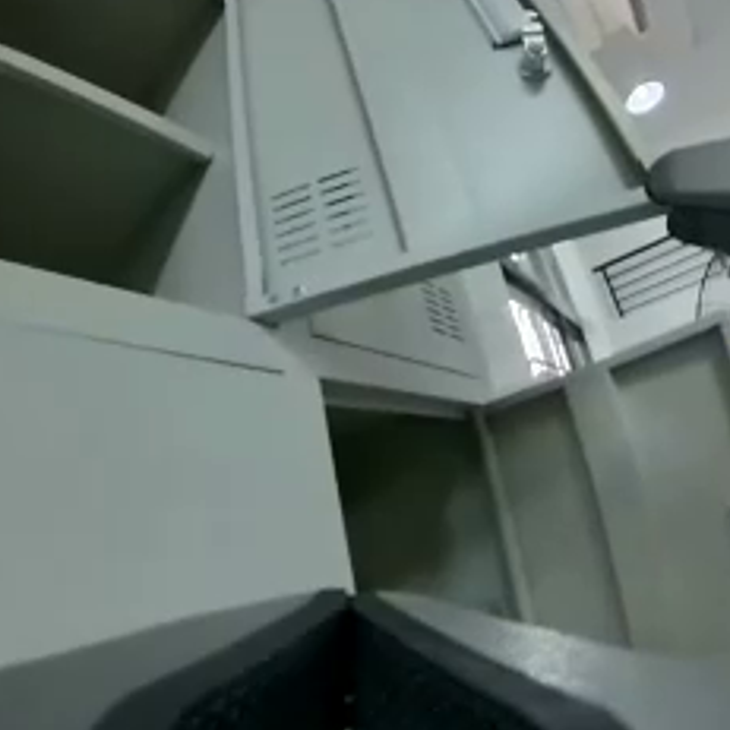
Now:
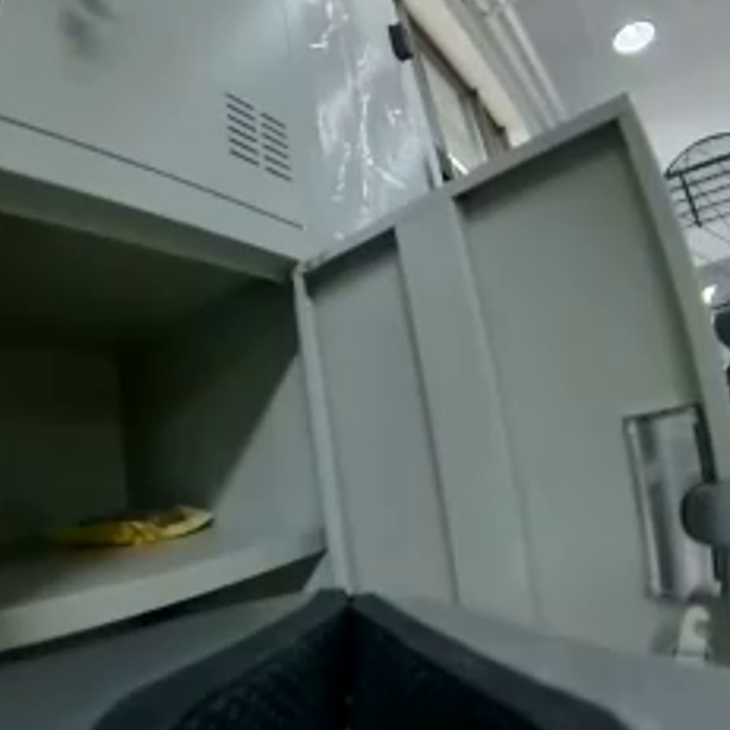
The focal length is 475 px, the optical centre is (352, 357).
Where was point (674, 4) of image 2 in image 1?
[681, 61]
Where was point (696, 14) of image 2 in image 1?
[702, 66]
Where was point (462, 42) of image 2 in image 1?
hidden
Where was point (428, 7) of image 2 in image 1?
hidden
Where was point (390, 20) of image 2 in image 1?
hidden
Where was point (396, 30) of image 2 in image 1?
hidden
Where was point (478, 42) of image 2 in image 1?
hidden
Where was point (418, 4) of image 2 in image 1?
hidden
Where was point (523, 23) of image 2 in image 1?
hidden
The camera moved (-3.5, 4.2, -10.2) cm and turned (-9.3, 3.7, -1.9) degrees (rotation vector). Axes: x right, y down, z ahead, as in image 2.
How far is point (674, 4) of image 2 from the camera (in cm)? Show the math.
Same point in image 1: (681, 61)
Lens distortion: too large to triangulate
Estimated depth ~ 356.2 cm
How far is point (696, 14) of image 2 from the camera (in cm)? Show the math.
Same point in image 1: (702, 66)
Lens distortion: too large to triangulate
Estimated depth ~ 358.8 cm
